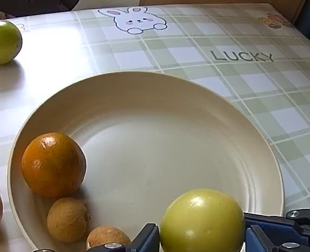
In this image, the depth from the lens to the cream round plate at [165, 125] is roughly 0.269m.
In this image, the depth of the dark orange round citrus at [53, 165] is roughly 0.183m.
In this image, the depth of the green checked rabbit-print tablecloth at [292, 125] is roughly 0.302m.
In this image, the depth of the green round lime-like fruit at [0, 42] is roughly 0.278m.
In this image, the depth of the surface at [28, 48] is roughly 0.329m.
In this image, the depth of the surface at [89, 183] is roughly 0.219m.
